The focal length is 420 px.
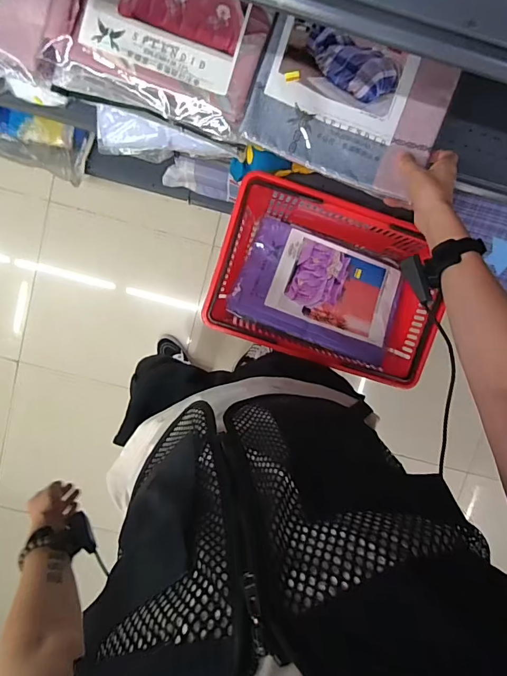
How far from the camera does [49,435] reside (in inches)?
65.70

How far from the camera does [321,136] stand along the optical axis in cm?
63.4

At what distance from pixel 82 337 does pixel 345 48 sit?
53.67 inches

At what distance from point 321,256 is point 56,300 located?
109.6 centimetres

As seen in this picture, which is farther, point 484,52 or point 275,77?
point 275,77

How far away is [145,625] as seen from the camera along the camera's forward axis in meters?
0.265

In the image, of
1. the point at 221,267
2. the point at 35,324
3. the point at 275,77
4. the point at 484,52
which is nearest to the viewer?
the point at 484,52

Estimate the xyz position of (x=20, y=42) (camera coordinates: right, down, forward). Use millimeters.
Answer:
(-324, -411, 579)

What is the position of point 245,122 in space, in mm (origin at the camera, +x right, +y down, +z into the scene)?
(-12, -313, 606)

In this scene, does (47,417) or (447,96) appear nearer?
(447,96)

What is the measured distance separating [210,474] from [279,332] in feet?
1.852

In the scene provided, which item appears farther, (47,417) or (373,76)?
(47,417)

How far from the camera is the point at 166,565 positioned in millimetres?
299

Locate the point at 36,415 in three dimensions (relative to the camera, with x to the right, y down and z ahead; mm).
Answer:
(-860, 306, 1646)

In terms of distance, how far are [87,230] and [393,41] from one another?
4.656 feet

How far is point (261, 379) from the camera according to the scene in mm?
634

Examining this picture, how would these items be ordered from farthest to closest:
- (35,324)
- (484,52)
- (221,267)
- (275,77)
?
(35,324) → (221,267) → (275,77) → (484,52)

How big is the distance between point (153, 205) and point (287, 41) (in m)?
0.992

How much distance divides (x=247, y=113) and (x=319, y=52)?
140 millimetres

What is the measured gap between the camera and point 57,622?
0.475m

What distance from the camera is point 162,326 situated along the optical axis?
5.245ft

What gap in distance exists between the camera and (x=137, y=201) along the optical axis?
4.904 feet

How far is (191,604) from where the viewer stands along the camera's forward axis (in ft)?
0.837
